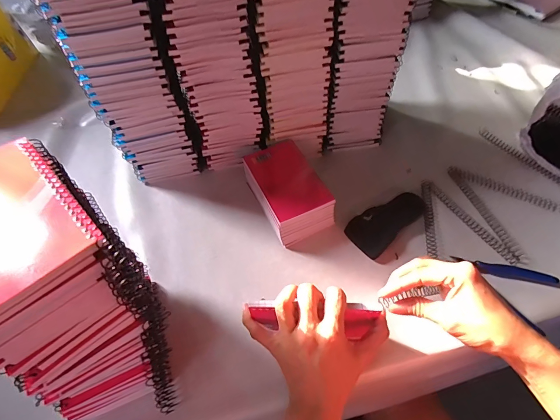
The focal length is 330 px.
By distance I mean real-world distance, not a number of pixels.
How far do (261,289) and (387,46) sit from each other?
1.149 feet

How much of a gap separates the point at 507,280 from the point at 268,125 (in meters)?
0.380

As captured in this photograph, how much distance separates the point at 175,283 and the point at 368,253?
0.831ft

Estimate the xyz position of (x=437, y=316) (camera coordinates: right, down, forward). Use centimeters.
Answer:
(14.7, 9.9, 30.2)

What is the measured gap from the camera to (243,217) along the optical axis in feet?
1.584

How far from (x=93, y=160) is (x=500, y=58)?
0.804 m

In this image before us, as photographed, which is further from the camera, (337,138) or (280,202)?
(337,138)

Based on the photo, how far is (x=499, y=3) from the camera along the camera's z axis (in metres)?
0.771

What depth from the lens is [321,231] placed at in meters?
0.455

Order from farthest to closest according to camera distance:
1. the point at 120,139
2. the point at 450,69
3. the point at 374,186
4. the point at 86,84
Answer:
the point at 450,69 → the point at 374,186 → the point at 120,139 → the point at 86,84

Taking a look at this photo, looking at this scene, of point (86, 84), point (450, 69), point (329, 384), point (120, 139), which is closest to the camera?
point (329, 384)

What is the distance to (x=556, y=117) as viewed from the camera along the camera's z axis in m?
0.524

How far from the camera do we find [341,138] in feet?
1.759

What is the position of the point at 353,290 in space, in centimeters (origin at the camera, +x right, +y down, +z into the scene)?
(9.2, 10.0, 40.9)

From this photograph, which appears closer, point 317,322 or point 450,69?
point 317,322

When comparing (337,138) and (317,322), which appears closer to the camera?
(317,322)

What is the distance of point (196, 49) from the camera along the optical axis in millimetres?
386

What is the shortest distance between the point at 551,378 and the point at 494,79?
1.952 ft

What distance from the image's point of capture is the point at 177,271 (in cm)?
43.5

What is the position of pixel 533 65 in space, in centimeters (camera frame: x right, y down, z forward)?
(50.2, -28.6, 63.4)

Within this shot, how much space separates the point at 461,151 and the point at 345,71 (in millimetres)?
247

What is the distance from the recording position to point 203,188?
52.0 cm

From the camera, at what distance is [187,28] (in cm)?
36.5
